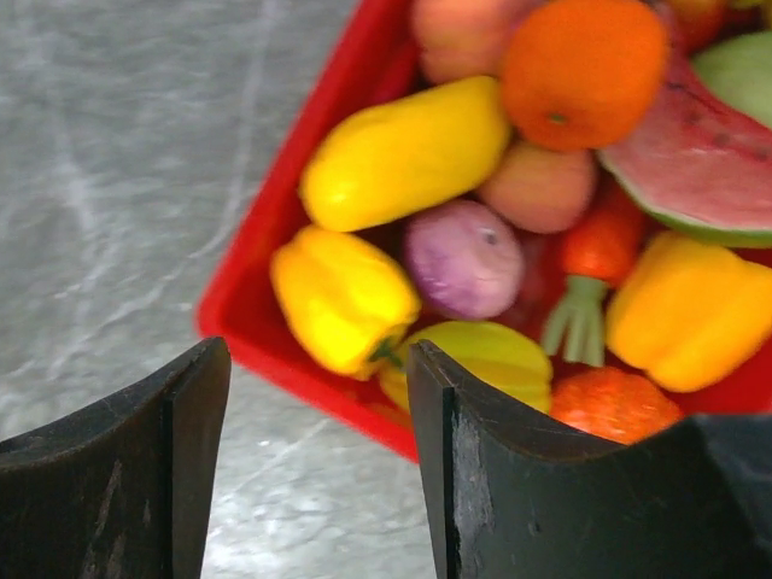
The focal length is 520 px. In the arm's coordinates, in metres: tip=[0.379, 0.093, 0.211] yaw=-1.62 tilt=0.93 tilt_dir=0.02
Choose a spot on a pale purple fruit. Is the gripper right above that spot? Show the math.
Pale purple fruit: pixel (463, 252)
Where the gripper would land: (348, 335)
Gap right in the image ≈ 0.062 m
Gap up in the image ≈ 0.045 m
Image right, in the arm's axes = (cos(yaw), sin(yaw)) = (cos(-1.62), sin(-1.62)) = (-0.049, -0.999)
Image up, in the arm's axes = (-sin(yaw), cos(yaw)) = (0.999, -0.049)
Move = gap right × image right + gap up × image up = 0.062 × (-0.049, -0.999) + 0.045 × (0.999, -0.049) = (0.042, -0.064) m
Target = tip + move = (0.379, 0.093) + (0.042, -0.064) = (0.421, 0.029) m
Distance to move = √(0.042² + (-0.064)²) = 0.077 m
Lined up (within 0.02 m)? 0.077 ≥ 0.02, so no
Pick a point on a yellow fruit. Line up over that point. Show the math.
Yellow fruit: pixel (498, 355)
Where the gripper would land: (348, 335)
Gap right in the image ≈ 0.085 m
Gap up in the image ≈ -0.011 m
Image right, in the arm's axes = (cos(yaw), sin(yaw)) = (cos(-1.62), sin(-1.62)) = (-0.049, -0.999)
Image up, in the arm's axes = (-sin(yaw), cos(yaw)) = (0.999, -0.049)
Move = gap right × image right + gap up × image up = 0.085 × (-0.049, -0.999) + (-0.011) × (0.999, -0.049) = (-0.015, -0.084) m
Target = tip + move = (0.379, 0.093) + (-0.015, -0.084) = (0.364, 0.009) m
Distance to move = √((-0.015)² + (-0.084)²) = 0.085 m
Lined up to begin with (within 0.02 m)? 0.085 ≥ 0.02, so no
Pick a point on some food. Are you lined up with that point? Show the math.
Food: pixel (697, 306)
Where the gripper would land: (348, 335)
Gap right in the image ≈ 0.184 m
Gap up in the image ≈ 0.016 m
Image right, in the arm's axes = (cos(yaw), sin(yaw)) = (cos(-1.62), sin(-1.62)) = (-0.049, -0.999)
Image up, in the arm's axes = (-sin(yaw), cos(yaw)) = (0.999, -0.049)
Move = gap right × image right + gap up × image up = 0.184 × (-0.049, -0.999) + 0.016 × (0.999, -0.049) = (0.007, -0.185) m
Target = tip + move = (0.379, 0.093) + (0.007, -0.185) = (0.386, -0.092) m
Distance to move = √(0.007² + (-0.185)²) = 0.185 m
Lined up (within 0.02 m)? 0.185 ≥ 0.02, so no
